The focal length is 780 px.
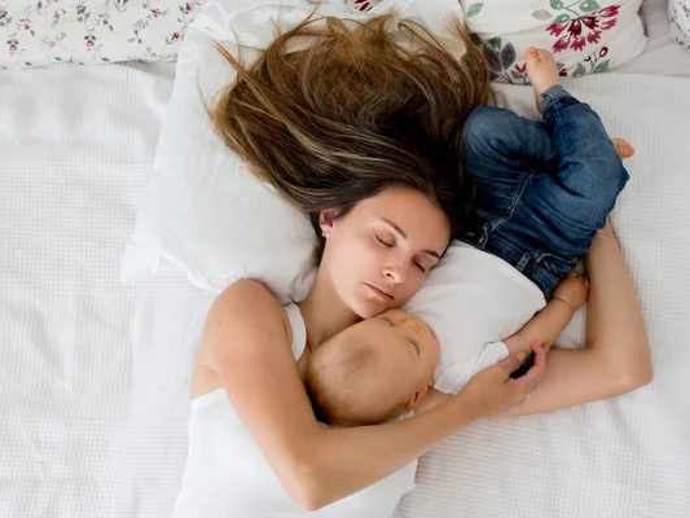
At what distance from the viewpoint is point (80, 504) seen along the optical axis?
1624 mm

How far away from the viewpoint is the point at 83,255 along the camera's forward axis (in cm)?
174

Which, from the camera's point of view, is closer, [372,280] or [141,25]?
[372,280]

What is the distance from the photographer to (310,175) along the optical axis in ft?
5.20

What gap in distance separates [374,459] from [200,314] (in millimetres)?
524

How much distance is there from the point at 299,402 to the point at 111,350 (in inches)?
21.1

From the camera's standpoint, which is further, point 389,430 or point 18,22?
point 18,22

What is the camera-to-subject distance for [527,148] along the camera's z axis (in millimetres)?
1555

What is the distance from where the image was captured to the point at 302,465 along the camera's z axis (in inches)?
52.2

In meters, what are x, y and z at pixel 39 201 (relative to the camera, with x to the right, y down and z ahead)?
(-0.69, -0.13, 1.78)

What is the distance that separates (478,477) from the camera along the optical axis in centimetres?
156

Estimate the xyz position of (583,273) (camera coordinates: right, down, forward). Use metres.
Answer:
(0.50, 0.03, 1.65)

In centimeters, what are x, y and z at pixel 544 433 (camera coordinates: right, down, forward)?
(40, 35, 157)

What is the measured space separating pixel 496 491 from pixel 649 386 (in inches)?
14.6

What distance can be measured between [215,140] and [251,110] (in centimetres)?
9

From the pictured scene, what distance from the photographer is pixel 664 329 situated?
1587mm

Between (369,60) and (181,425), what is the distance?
0.85 metres

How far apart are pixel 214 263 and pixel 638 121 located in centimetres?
94

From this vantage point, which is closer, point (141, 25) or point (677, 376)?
point (677, 376)

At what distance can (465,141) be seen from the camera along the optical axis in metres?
1.58

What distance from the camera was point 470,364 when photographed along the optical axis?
1501mm
